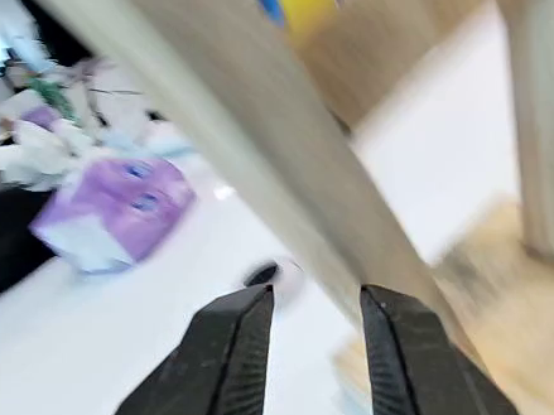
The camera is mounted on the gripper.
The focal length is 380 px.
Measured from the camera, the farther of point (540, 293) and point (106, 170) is point (106, 170).
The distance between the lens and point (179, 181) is 0.44 metres.
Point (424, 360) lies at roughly 0.06 metres from the camera.
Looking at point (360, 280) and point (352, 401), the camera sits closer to point (360, 280).
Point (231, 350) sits 0.06 metres from the camera.
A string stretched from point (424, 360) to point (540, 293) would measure 0.13 metres.
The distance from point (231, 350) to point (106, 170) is 0.38 metres.
